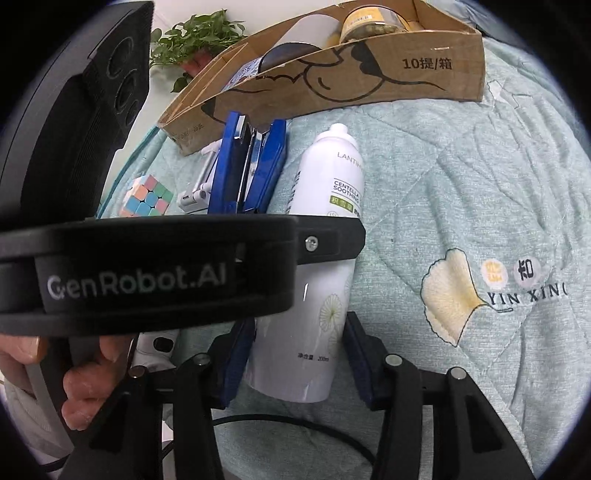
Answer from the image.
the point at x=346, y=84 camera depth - 0.16m
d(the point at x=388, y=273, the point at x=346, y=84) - 0.17m
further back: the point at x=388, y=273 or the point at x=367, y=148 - the point at x=367, y=148
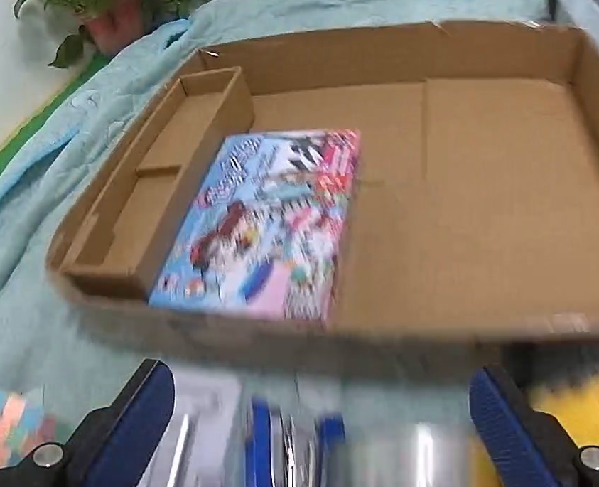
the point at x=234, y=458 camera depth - 0.25m
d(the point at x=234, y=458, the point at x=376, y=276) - 0.16m
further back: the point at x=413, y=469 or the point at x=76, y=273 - the point at x=76, y=273
